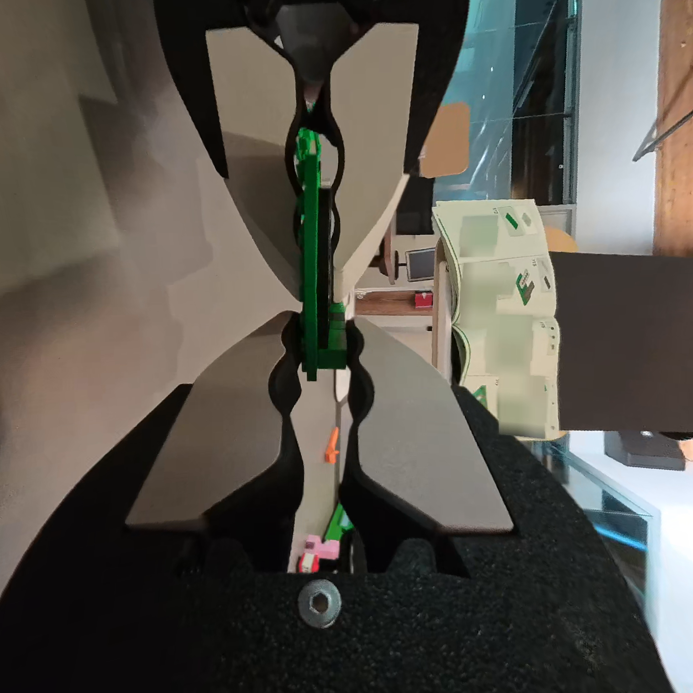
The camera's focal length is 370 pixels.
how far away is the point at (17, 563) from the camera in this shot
Close to 98 mm.
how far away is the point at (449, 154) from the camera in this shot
Close to 1900 mm.
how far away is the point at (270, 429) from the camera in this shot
Close to 79 mm.
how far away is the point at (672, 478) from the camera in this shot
Close to 3087 mm.
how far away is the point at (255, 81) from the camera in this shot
Close to 114 mm.
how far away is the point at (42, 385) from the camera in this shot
Close to 104 mm.
